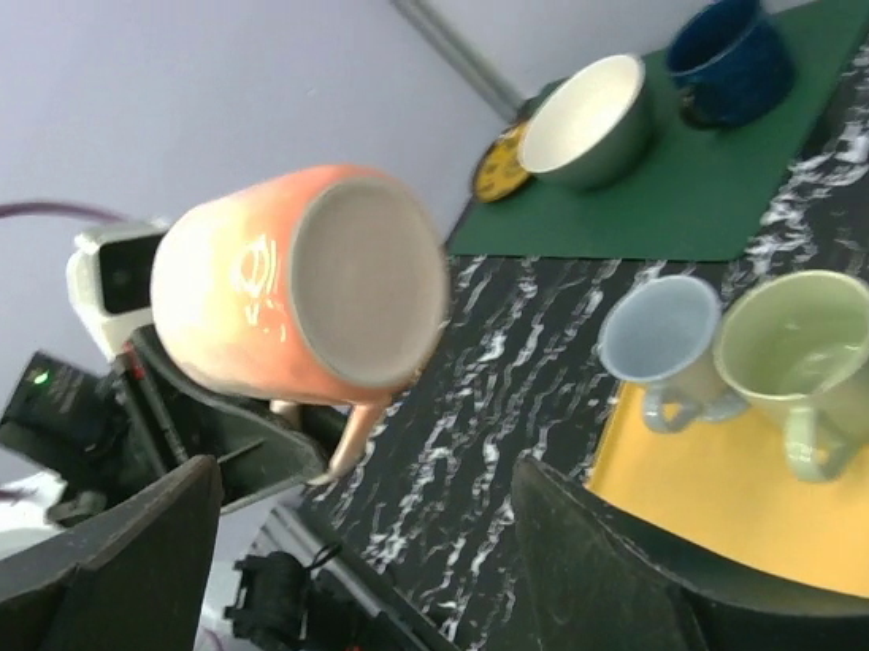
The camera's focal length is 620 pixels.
Q1. Suppose a coordinate system puts the green mug at 795,344 at a lower x than the pink mug at 300,285. Toward which image side, right or left, does x increase?
A1. left

Q2. Looking from the camera, where would a wedge on the pink mug at 300,285 stop it from drifting sideways into the green mug at 795,344, right or left?
A2. right

Q3. With col = int(2 * x / width), which index would the yellow tray at 717,483 get, column 0 or column 1?
A3. column 1

